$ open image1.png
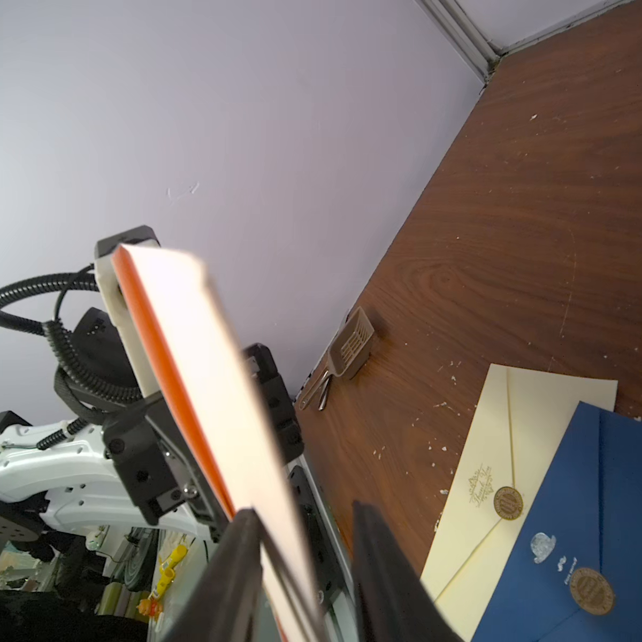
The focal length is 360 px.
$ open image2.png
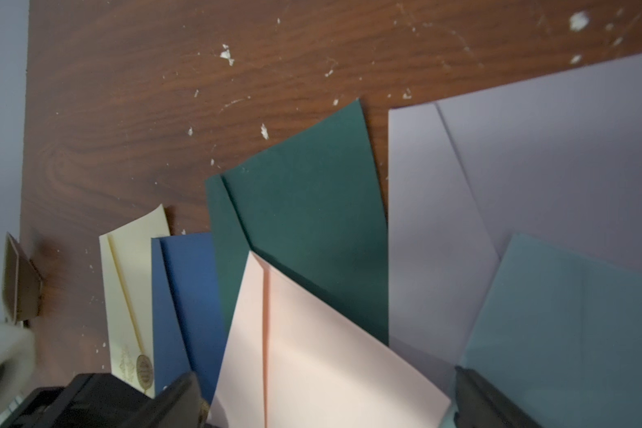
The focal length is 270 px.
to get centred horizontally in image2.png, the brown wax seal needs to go right.
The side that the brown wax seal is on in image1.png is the right.
